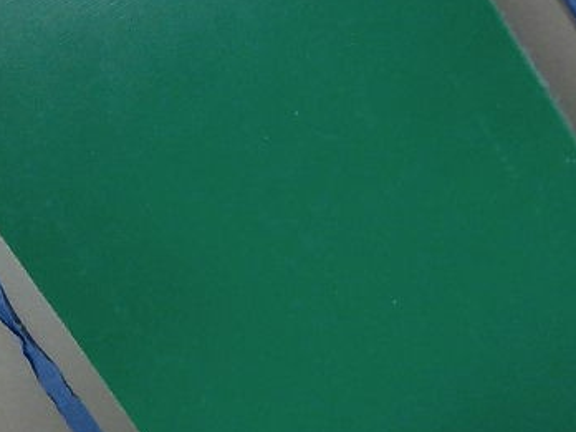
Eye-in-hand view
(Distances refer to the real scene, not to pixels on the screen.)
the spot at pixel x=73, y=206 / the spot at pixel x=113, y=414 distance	4.5 inches
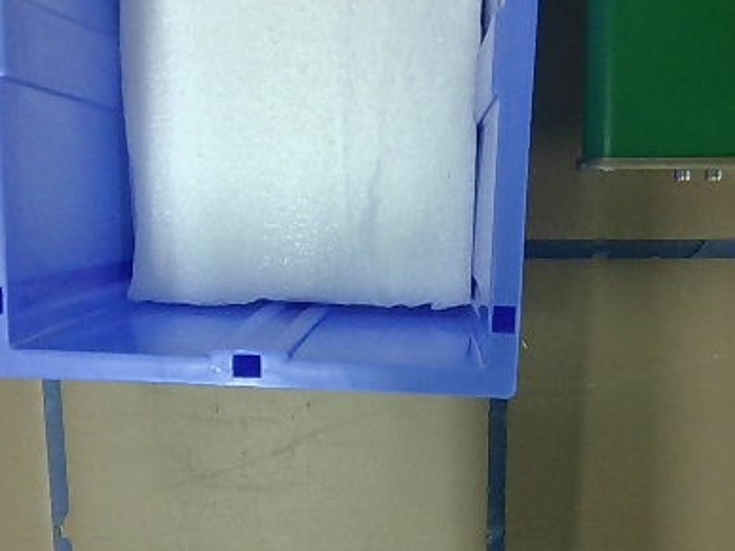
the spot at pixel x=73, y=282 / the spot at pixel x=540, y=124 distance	9.3 inches
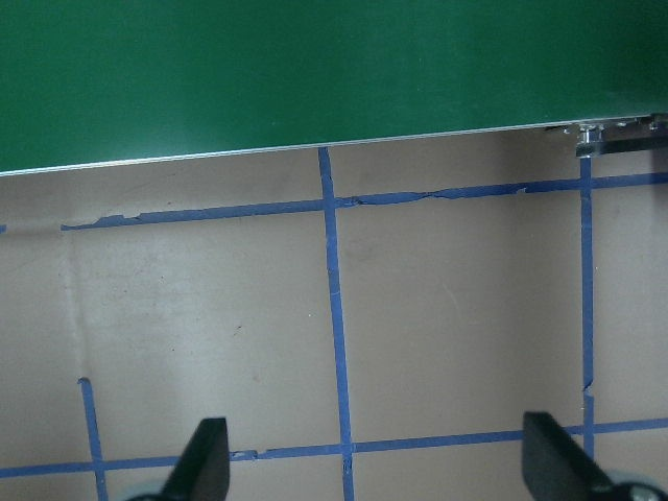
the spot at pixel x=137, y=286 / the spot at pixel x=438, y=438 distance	12.7 inches
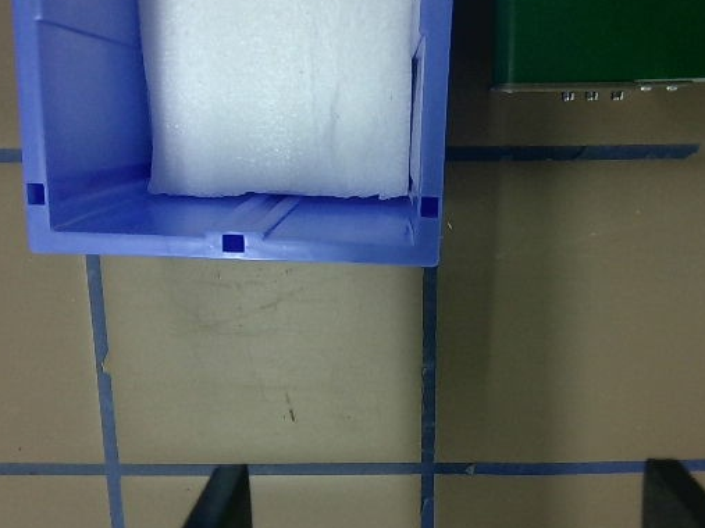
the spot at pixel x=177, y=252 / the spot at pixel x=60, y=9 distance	5.2 inches
